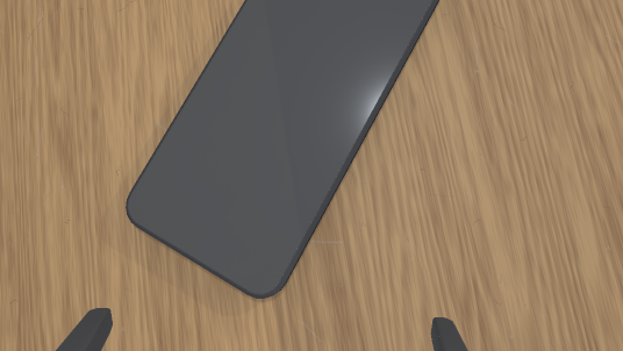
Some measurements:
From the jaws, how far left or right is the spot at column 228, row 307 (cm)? left by 2.7 centimetres
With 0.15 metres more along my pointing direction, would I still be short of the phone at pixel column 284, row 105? no
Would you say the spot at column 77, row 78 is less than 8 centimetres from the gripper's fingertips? no
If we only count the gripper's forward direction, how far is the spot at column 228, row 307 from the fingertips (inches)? about 2.8 inches
